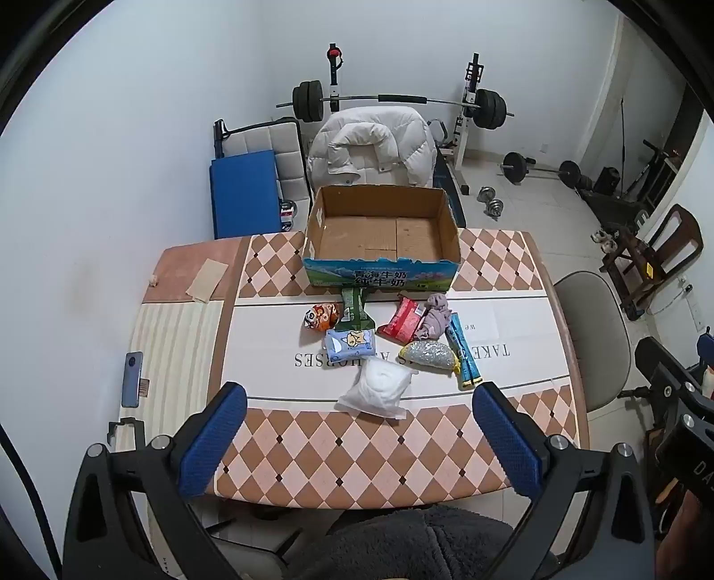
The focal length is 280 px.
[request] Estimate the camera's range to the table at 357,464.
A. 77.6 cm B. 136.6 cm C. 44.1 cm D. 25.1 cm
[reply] C
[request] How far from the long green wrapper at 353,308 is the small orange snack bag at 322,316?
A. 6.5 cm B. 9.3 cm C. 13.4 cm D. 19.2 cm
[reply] A
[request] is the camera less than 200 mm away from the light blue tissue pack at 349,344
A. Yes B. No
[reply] B
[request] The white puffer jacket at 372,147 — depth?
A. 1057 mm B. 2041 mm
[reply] A
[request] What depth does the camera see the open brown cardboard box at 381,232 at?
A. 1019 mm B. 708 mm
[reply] B
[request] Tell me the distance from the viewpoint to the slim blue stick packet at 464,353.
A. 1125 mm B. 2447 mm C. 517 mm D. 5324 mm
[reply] C
